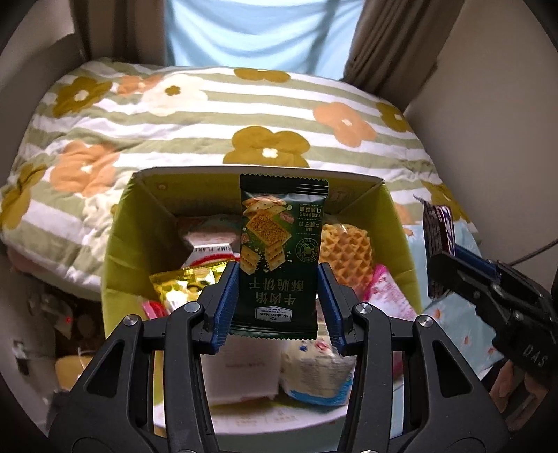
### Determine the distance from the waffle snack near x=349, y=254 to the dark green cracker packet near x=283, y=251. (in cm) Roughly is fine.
13

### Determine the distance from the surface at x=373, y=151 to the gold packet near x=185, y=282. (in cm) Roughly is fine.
83

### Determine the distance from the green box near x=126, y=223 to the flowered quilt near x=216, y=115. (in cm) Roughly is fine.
64

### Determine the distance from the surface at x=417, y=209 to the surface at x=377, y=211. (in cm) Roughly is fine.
50

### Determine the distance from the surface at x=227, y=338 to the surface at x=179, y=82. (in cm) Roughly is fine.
96

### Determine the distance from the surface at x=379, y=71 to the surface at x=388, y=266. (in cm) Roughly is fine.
127

